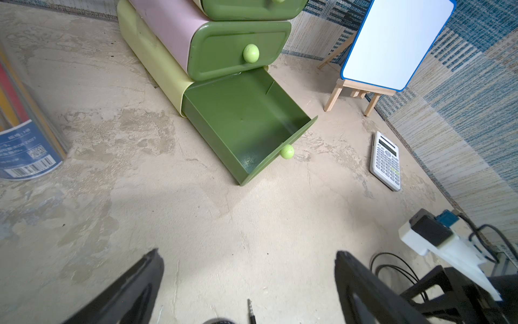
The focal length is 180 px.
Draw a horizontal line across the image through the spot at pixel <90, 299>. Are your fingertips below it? no
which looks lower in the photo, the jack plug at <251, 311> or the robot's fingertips the jack plug at <251, 311>
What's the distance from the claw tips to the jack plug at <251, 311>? 0.154 m
